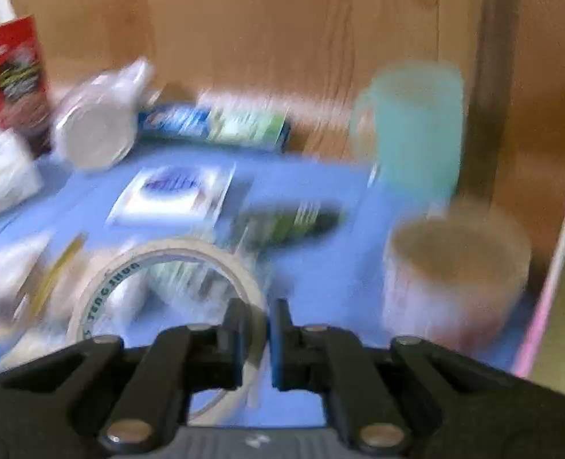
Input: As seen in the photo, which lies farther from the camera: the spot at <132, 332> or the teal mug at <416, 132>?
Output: teal mug at <416, 132>
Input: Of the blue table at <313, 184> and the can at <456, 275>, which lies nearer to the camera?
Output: can
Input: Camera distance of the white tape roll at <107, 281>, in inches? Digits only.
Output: 5.4
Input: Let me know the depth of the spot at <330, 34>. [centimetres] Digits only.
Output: 41.0
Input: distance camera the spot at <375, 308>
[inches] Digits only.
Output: 10.3
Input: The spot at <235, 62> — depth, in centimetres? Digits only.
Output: 47.7
